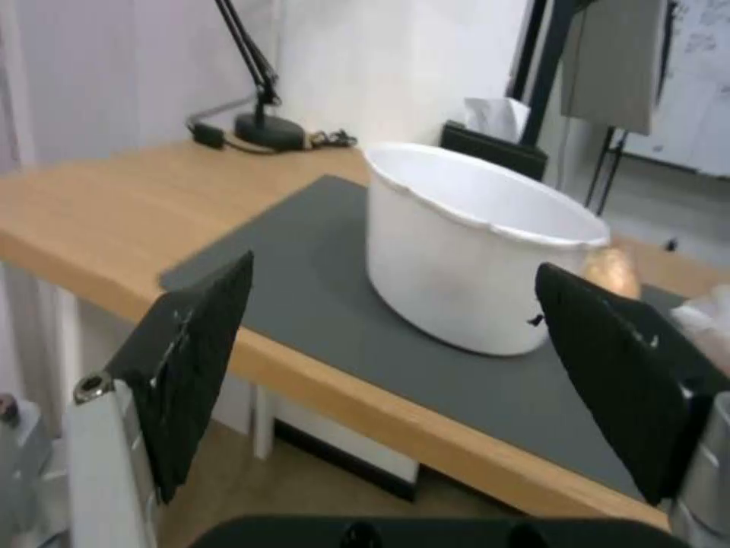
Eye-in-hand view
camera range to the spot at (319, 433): 119.9 cm
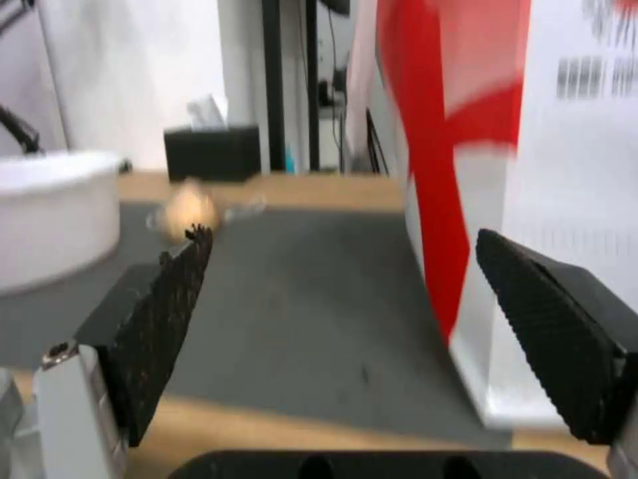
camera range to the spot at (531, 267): 9.5 cm
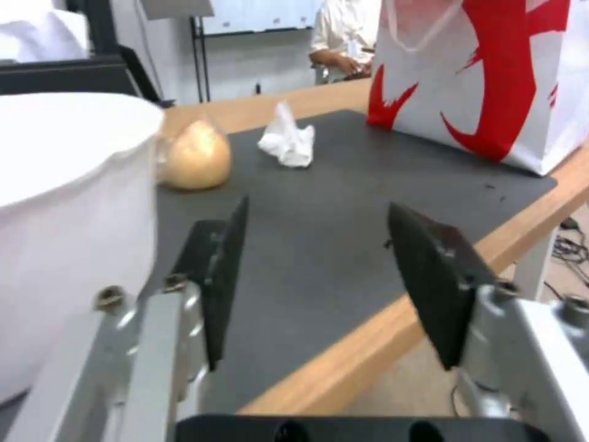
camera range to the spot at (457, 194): 35.6 cm
